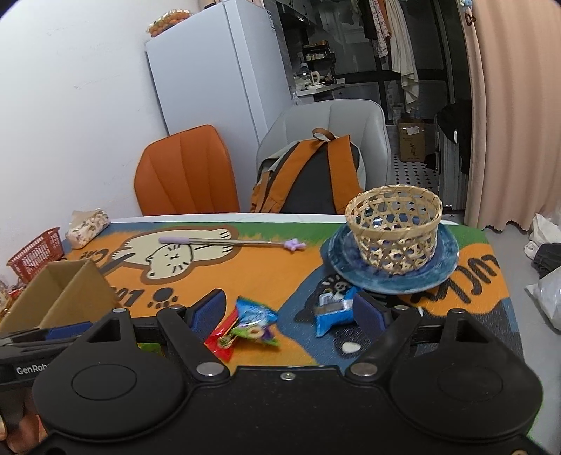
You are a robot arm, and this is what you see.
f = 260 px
Query: What distance separates the surface at 305,92 from the surface at 448,77?
[A] 12.9 ft [B] 6.2 ft
Result: B
Query: hey which is further back, the surface at 393,132 or the surface at 240,135
[A] the surface at 393,132 [B] the surface at 240,135
Result: A
Query: depth of the surface at 249,338
[A] 2.6 ft [B] 0.8 ft [C] 1.4 ft
Result: B
Query: How far are the surface at 393,132 and the surface at 240,135 from each other?
[A] 10.3 ft [B] 6.7 ft
Result: B
Query: How far off is the surface at 249,338 from the surface at 196,181?
[A] 4.7 ft [B] 3.2 ft [C] 6.9 ft
Result: B
